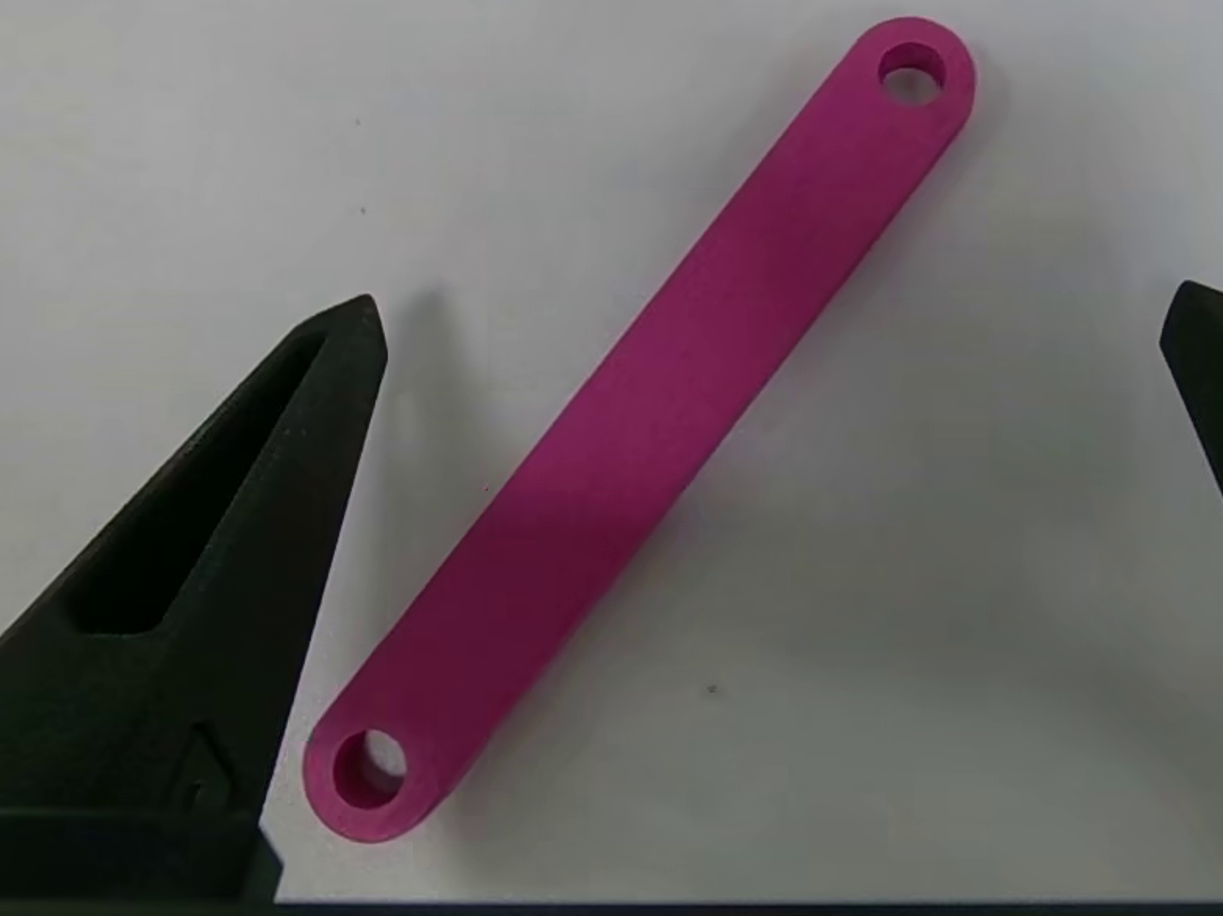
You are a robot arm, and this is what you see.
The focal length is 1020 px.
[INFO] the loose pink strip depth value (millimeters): 129
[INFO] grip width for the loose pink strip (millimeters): 18
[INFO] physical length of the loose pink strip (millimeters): 128
